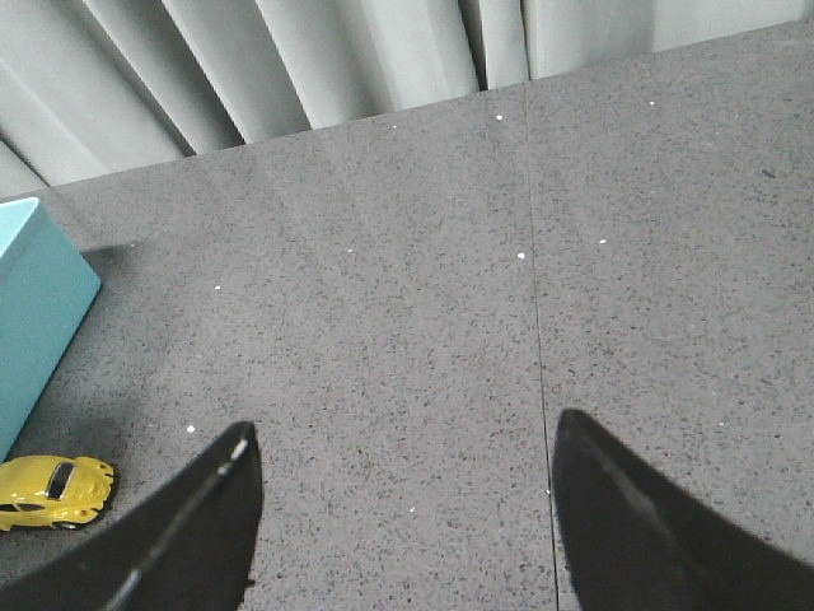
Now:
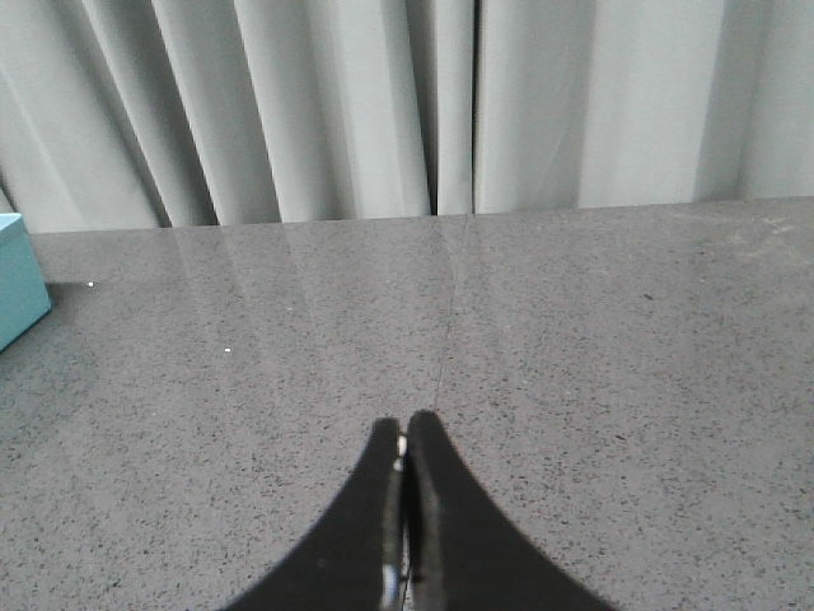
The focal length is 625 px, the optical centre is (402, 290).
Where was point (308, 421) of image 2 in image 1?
[405, 398]
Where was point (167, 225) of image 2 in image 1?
[190, 154]
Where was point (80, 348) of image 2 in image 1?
[146, 330]
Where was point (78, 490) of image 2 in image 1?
hidden
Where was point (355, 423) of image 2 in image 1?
[456, 395]
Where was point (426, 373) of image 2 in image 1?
[521, 319]
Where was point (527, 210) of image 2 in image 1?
[594, 63]
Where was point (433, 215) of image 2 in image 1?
[483, 91]
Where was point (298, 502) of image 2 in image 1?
[418, 501]
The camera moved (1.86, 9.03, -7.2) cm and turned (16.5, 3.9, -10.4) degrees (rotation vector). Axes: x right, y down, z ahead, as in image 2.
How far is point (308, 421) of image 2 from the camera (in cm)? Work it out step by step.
Same point in image 1: (405, 398)
Lens distortion: small
Without the rotation = (405, 398) rotated by (-16.5, -3.9, 10.4) degrees = (321, 593)
Shift in y = 593 - 421 = 172 px
Pixels from centre = 593 - 290 = 303 px
Depth = (focal length × move down - pixels from centre × move ahead) / shift = (625 × 9.03 - 303 × (-7.2)) / 172 = (5643.75 - (-2181.6)) / 172 = 7825.35 / 172 = 45.5 cm
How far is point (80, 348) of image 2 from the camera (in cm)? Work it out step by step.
Same point in image 1: (146, 330)
Lens distortion: small
Without the rotation = (146, 330) rotated by (-16.5, -3.9, 10.4) degrees = (59, 466)
Shift in y = 466 - 348 = 118 px
Pixels from centre = 466 - 290 = 176 px
Depth = (focal length × move down - pixels from centre × move ahead) / shift = (625 × 9.03 - 176 × (-7.2)) / 118 = (5643.75 - (-1267.2)) / 118 = 6910.95 / 118 = 58.6 cm
